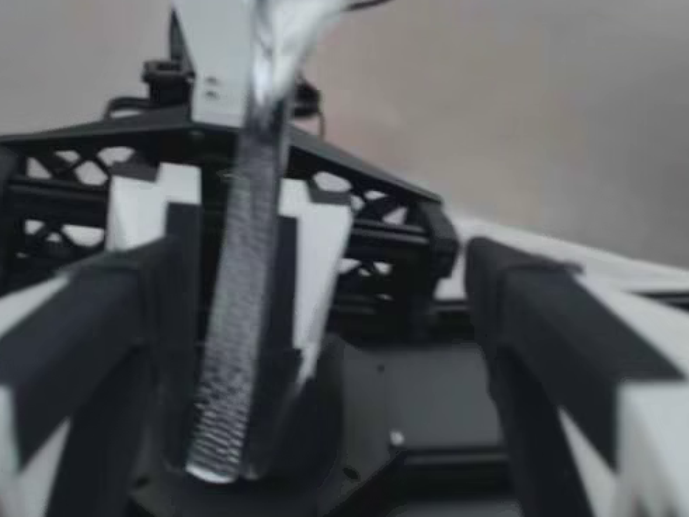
Prompt: Does the gap between the lens and the spot at pixel (359, 498) exceed 200 mm?
A) Yes B) No
Response: A)

Prompt: Give the depth of the spot at pixel (462, 135) relative to the camera.
A) 804 mm B) 1506 mm
Response: A)

Prompt: Determine whether the spot at pixel (327, 396) is positioned farther from the camera than the spot at pixel (490, 142).
A) Yes B) No
Response: B)

Prompt: If I'm looking through this camera, how far away is the spot at pixel (445, 35)?
A) 464 mm B) 758 mm C) 284 mm
Response: B)

Prompt: Estimate, in the real 3D scene, the distance from the spot at pixel (490, 142) to the spot at pixel (327, 396).
A) 358 mm B) 231 mm
Response: A)

